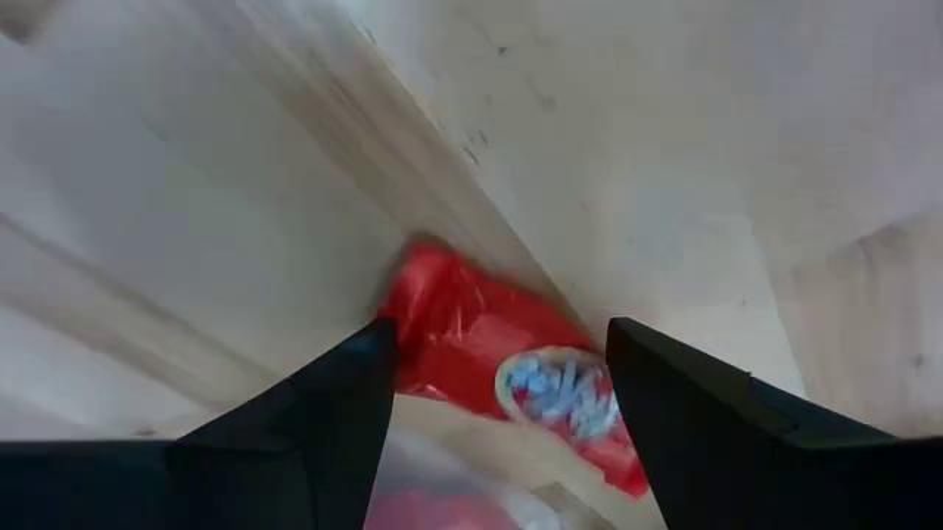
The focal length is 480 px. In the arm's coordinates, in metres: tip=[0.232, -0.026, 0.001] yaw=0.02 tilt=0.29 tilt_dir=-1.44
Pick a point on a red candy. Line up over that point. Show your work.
Red candy: pixel (507, 374)
Going straight down, the gripper lands at: (516, 343)
Error right in the picture ≈ -0.001 m
Error up in the picture ≈ -0.007 m
Picture right, in the arm's axes = (cos(yaw), sin(yaw)) = (cos(0.02), sin(0.02)) = (1.000, 0.020)
Picture up, in the arm's axes = (-sin(yaw), cos(yaw)) = (-0.020, 1.000)
Move = error right * picture right + error up * picture up = -0.001 * (1.000, 0.020) + (-0.007) * (-0.020, 1.000) = (-0.001, -0.007) m
New position = tip + move = (0.232, -0.026) + (-0.001, -0.007) = (0.231, -0.033) m
Length of the move = sqrt((-0.001)^2 + (-0.007)^2) = 0.007 m
Lined up already (within 0.02 m)? 0.007 < 0.02, so yes
